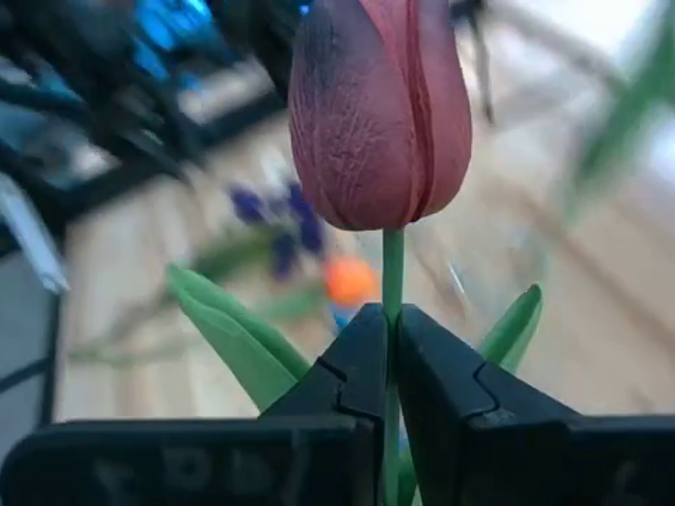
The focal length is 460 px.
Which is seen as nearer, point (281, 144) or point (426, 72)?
point (426, 72)

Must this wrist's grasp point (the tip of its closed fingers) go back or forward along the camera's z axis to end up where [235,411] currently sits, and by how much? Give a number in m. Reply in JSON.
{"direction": "forward", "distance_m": 0.275}

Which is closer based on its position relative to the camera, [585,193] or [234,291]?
[585,193]

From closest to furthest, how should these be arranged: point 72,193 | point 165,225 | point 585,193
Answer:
point 585,193
point 165,225
point 72,193

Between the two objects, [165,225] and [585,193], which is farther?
[165,225]

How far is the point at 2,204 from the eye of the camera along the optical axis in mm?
553

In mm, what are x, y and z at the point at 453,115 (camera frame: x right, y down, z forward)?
(23, -28, 91)

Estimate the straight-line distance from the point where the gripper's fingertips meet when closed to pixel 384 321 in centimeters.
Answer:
1.6

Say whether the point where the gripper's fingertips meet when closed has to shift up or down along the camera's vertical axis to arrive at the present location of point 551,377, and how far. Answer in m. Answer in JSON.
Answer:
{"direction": "down", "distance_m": 0.071}

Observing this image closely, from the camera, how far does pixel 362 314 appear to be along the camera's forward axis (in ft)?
0.324

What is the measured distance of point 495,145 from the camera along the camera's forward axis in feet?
1.550

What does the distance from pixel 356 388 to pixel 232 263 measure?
41.4cm

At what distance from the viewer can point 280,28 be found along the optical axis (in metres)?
0.536

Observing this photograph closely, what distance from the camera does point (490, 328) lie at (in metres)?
0.355

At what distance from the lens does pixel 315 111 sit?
9.2 centimetres

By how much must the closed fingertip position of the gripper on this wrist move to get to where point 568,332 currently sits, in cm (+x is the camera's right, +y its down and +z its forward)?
(15.8, 4.2, 22.6)

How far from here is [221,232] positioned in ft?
1.722

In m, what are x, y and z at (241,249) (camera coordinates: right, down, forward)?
(-0.097, -0.004, 0.469)

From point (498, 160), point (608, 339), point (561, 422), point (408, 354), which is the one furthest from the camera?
point (498, 160)

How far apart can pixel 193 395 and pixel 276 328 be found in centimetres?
9.2

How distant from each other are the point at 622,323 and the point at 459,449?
0.329 meters

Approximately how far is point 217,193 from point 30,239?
0.734 feet

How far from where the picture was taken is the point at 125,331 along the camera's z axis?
479 mm

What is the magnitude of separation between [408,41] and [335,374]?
62 mm

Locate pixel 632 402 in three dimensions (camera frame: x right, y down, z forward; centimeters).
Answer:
(19.6, 9.9, 29.4)

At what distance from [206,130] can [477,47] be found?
0.374 meters

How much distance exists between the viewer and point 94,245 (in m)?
0.586
